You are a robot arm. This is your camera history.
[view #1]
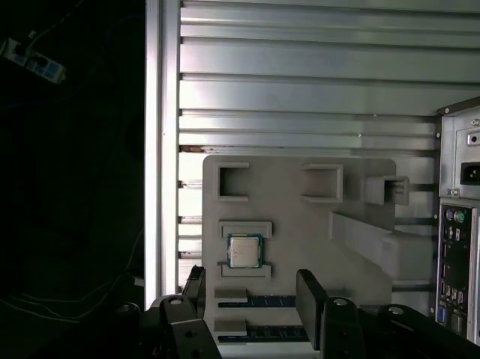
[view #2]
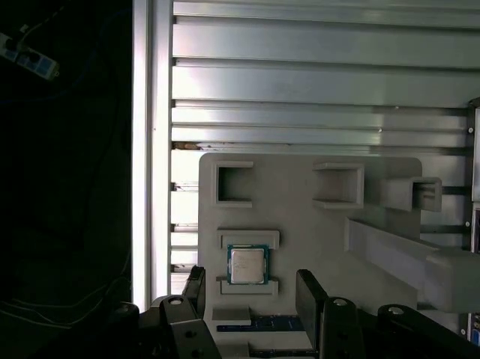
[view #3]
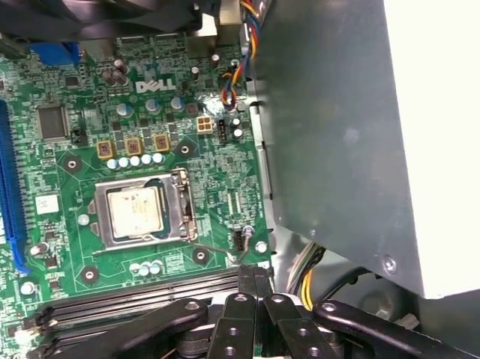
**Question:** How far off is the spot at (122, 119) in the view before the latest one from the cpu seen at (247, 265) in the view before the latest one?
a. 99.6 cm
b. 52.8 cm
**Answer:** a. 99.6 cm

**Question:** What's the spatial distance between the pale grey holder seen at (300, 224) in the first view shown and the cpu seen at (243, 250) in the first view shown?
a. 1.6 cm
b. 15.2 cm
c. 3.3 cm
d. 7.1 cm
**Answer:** d. 7.1 cm

